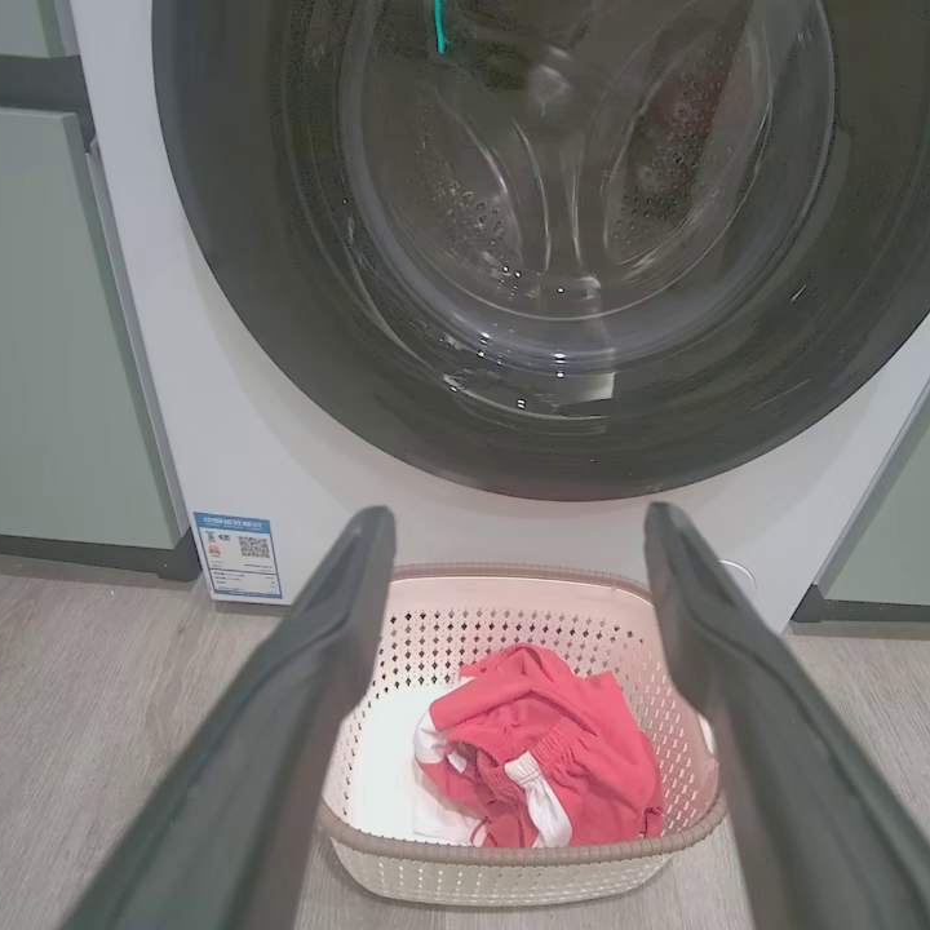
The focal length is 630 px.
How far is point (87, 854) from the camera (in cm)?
47.5
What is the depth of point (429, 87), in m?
0.394
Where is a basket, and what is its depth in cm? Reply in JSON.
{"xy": [512, 872], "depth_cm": 40.6}
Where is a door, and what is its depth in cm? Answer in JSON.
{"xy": [589, 244], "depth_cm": 46.1}
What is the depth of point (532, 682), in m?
0.492
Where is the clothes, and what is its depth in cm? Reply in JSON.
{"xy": [552, 756], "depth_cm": 43.3}
